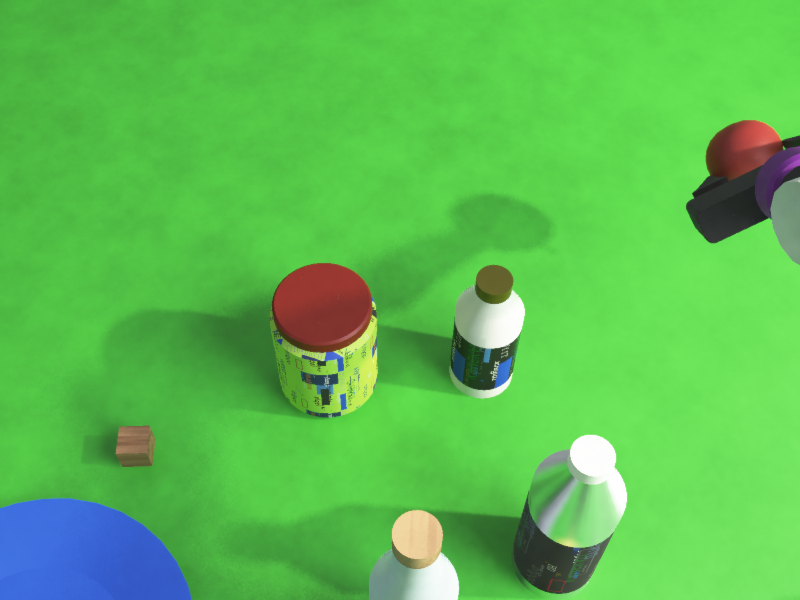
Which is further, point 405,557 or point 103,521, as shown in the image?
point 103,521

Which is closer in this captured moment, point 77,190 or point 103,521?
point 103,521

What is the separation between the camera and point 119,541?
803mm

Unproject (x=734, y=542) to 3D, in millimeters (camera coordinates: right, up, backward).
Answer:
(278, -201, -821)

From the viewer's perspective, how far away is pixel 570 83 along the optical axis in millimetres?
1129

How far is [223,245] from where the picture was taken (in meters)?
0.992

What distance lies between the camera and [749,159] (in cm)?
80.8

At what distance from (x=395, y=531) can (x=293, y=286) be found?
287 mm

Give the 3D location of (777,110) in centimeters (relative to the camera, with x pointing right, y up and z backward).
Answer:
(42.3, 21.2, -110.8)

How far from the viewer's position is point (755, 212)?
692 millimetres

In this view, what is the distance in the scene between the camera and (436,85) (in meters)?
1.125

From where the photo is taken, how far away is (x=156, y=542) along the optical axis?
80.0 centimetres

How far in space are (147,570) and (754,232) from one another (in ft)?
2.191

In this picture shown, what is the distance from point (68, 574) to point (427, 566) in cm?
35.7

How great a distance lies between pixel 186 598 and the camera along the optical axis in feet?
2.540

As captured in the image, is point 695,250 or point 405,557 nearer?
point 405,557

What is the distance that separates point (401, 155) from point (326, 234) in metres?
0.133
